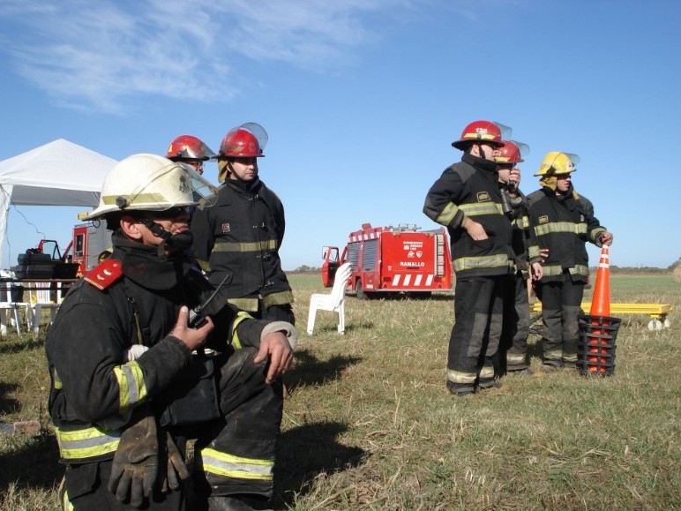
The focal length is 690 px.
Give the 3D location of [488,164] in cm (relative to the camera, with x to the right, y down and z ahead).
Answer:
(135, -83, 630)

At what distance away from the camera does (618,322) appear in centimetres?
712

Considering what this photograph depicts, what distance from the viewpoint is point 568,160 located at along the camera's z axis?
765 centimetres

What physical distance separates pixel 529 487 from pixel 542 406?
1.95 m

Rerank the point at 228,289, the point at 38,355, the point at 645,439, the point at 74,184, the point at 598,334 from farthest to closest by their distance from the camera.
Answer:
the point at 74,184
the point at 38,355
the point at 598,334
the point at 228,289
the point at 645,439

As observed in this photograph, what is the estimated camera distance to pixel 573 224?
777 centimetres

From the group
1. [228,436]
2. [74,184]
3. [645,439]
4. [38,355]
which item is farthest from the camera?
[74,184]

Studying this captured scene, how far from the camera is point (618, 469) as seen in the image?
12.9ft

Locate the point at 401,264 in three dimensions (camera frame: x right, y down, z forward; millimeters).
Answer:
(1913, 275, 21457)

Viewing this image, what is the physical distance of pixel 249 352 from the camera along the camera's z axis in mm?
3083

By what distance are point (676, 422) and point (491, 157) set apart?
8.96ft

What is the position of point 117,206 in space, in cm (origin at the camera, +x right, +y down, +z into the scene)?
(-92, -20, 285)

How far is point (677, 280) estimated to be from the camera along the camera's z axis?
4305cm

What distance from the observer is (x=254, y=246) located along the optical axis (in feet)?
18.1

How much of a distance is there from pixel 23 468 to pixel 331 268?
73.1 feet

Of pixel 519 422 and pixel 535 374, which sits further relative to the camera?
pixel 535 374

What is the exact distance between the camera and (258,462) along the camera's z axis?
9.96 feet

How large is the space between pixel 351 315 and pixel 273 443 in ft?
36.7

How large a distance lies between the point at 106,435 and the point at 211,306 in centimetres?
74

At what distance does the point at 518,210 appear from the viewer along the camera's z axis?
7.64m

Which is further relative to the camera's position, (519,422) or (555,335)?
(555,335)

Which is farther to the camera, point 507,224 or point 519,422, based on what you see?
point 507,224

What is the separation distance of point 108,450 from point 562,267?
6012 mm
